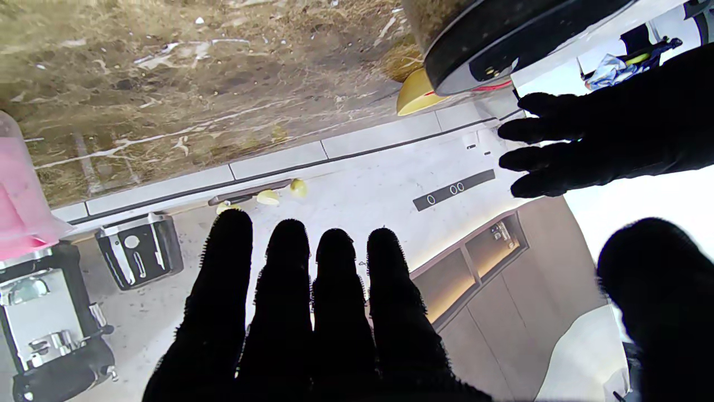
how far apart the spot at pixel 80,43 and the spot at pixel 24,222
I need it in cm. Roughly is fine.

Best guess: 10 centimeters.

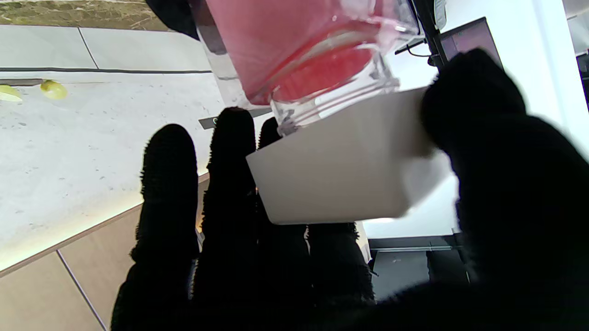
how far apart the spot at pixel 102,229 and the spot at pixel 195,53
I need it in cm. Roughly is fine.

Best guess: 65 centimeters.

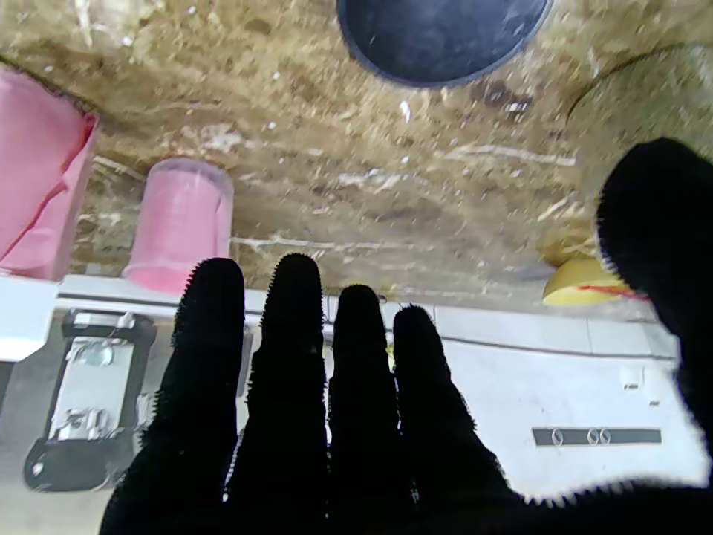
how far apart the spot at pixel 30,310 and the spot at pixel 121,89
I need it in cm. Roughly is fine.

Best guess: 12 centimeters.

